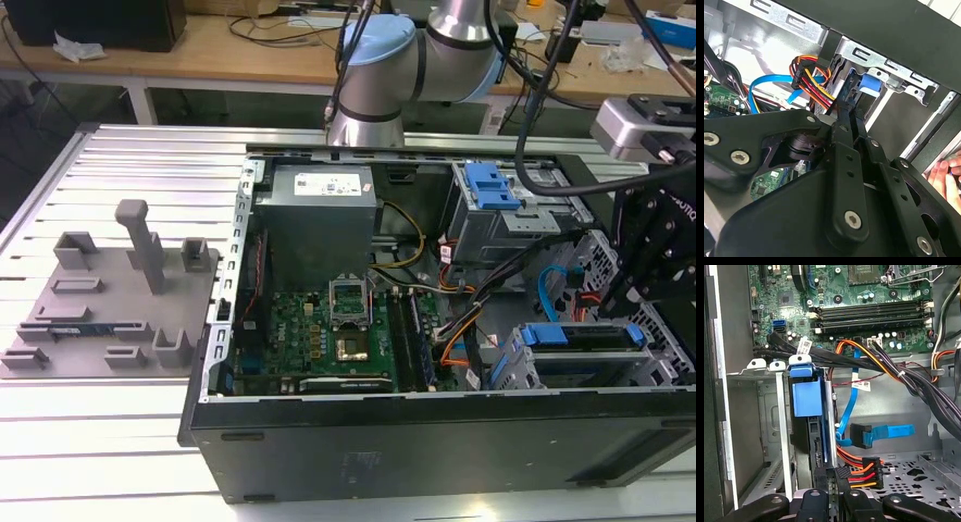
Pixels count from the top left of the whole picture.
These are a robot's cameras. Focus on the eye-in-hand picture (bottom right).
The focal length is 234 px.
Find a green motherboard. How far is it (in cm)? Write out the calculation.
Location: (851, 281)
Edge pixels: (751, 299), (931, 299)
Apparent span = 931 - 751 = 180 px
Physical span ≈ 24.2 cm
Depth = focal length * physical span / apparent span = 234 * 24.2 / 180 = 31.5 cm
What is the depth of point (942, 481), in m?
0.247
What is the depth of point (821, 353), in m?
0.252
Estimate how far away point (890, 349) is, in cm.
31.0
